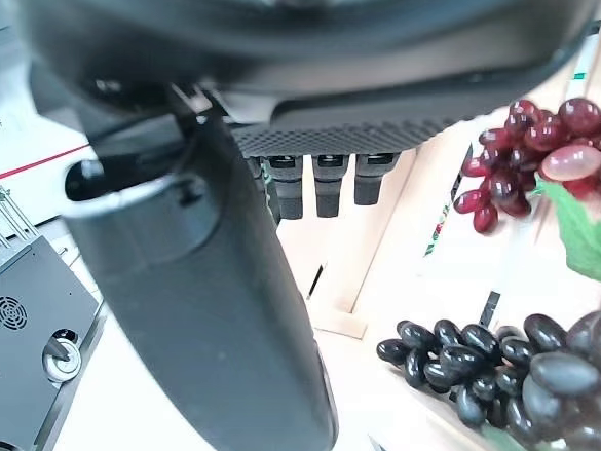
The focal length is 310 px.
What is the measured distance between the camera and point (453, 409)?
144 millimetres

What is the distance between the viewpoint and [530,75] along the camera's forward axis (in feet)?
0.175

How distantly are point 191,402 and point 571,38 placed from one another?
0.103 m

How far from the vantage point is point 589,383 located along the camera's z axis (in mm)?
113

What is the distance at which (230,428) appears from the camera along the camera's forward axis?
0.080 meters

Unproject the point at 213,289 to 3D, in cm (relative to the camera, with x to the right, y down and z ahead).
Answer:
(-1.8, 1.3, 6.1)

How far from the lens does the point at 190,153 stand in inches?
2.13

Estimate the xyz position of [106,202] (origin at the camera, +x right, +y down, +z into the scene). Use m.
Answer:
(-0.033, -0.004, 0.051)

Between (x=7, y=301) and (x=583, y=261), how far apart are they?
136.0 centimetres

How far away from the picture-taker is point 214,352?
6.8 cm

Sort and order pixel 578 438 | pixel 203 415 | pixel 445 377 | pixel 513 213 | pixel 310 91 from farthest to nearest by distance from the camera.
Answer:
pixel 513 213 > pixel 445 377 > pixel 578 438 > pixel 203 415 > pixel 310 91

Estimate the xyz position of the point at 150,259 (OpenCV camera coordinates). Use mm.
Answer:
(-28, 6, 56)

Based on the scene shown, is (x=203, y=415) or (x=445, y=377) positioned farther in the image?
(x=445, y=377)

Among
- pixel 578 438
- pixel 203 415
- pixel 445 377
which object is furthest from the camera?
pixel 445 377

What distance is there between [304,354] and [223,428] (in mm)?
29

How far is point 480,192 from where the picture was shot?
24.1 centimetres

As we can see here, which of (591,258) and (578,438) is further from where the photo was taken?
(591,258)

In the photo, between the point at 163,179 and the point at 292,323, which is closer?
the point at 163,179

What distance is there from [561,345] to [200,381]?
0.151 m

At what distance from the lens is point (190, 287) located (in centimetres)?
6.0

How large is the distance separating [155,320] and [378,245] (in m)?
0.257

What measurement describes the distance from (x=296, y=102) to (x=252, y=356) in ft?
0.184

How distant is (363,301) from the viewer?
275 mm
